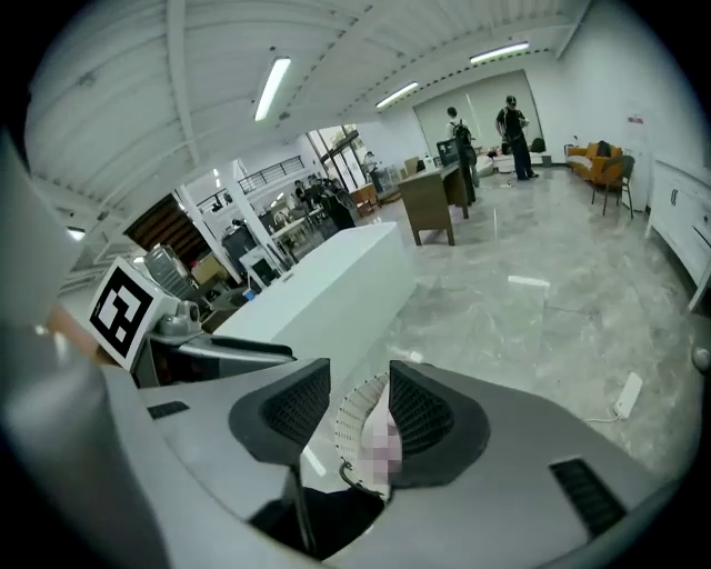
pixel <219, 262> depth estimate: 111.4 inches
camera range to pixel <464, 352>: 30.4 inches
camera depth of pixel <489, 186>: 105.5 inches
